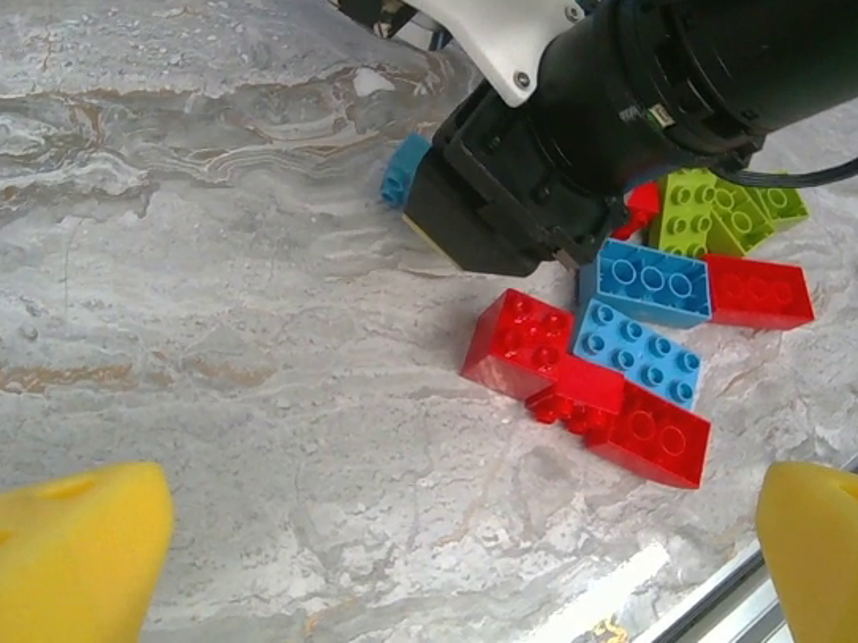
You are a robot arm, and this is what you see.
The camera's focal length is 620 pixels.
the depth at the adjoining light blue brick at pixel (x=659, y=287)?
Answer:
Roughly 31 cm
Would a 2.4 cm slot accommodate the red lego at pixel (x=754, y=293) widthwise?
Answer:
No
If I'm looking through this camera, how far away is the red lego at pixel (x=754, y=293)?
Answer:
Roughly 32 cm
